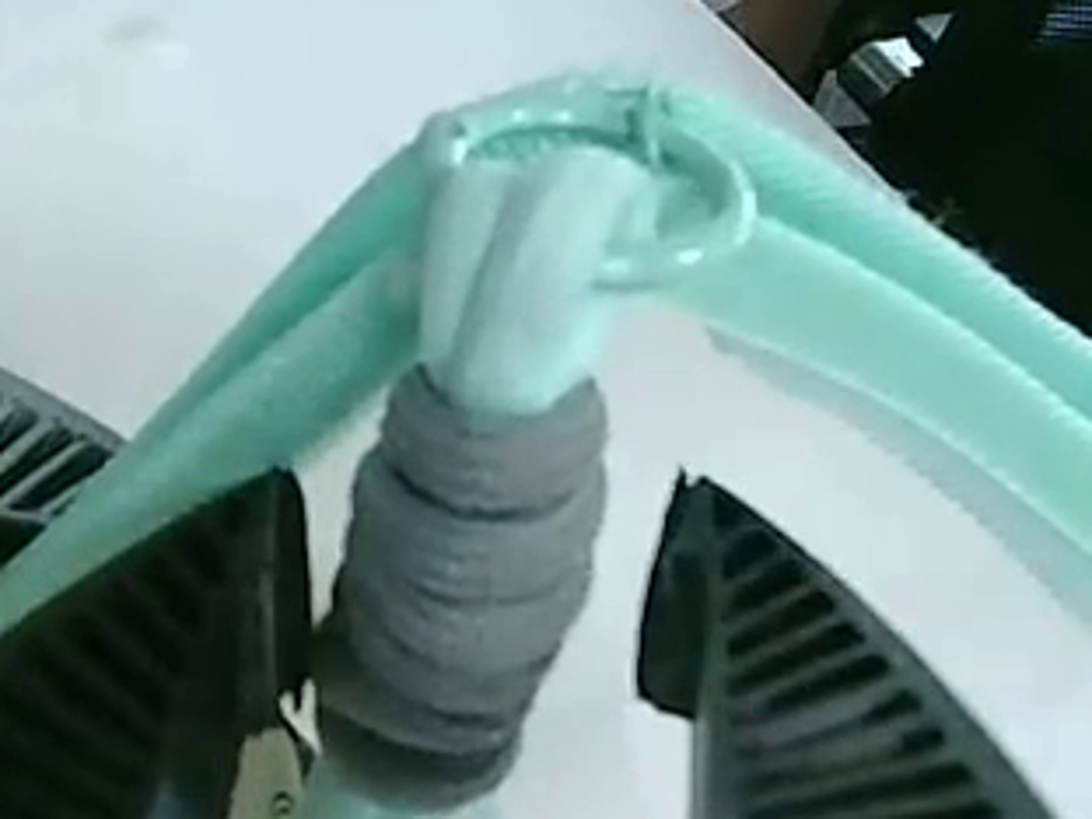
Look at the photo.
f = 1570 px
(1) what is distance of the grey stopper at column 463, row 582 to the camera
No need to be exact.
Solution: Its depth is about 12 cm.
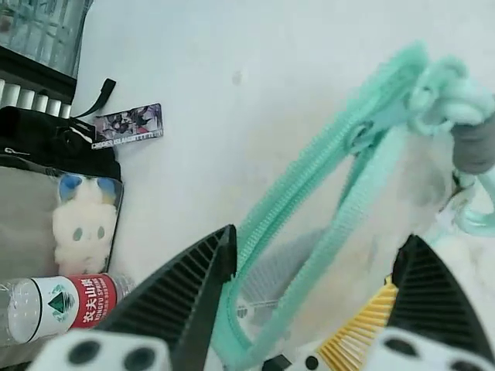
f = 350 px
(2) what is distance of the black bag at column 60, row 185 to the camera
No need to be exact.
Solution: Its depth is about 42 cm.
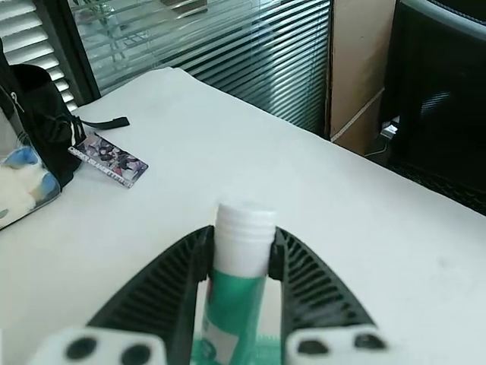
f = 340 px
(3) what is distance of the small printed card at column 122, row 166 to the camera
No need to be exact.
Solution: Its depth is about 49 cm.
